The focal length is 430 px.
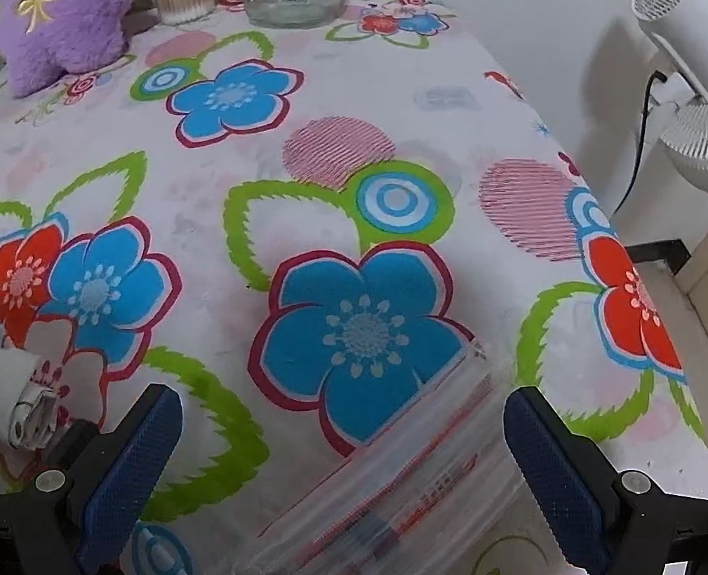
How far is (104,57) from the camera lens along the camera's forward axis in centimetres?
26.9

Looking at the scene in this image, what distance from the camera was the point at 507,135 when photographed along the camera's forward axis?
0.211m

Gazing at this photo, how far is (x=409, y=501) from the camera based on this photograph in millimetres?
118

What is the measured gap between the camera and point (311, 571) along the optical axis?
0.348 ft

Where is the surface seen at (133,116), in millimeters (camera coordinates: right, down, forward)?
(-137, -106, 229)

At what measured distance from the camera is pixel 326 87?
23.5cm

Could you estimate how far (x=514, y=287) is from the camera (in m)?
0.159

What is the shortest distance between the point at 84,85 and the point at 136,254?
0.206 metres

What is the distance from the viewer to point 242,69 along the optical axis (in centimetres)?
25.4

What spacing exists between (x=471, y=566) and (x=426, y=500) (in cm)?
2.6

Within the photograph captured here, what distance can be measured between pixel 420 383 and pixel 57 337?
144 millimetres

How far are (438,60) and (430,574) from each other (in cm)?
28.1

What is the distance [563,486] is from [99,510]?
93 millimetres

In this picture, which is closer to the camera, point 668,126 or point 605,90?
point 668,126

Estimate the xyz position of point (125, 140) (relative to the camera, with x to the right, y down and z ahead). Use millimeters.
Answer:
(-132, -84, 215)

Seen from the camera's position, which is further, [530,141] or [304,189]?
[530,141]

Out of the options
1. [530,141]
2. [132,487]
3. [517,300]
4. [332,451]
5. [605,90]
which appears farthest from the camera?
[605,90]

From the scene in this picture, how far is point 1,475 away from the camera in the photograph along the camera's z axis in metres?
0.113

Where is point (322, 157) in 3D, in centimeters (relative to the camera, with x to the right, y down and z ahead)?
(-1.5, -6.2, 20.0)

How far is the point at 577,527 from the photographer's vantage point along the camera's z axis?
0.069 meters

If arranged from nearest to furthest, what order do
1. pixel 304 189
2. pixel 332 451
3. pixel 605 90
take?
pixel 332 451, pixel 304 189, pixel 605 90

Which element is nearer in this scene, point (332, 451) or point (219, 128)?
point (332, 451)

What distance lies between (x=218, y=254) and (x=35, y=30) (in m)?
0.281
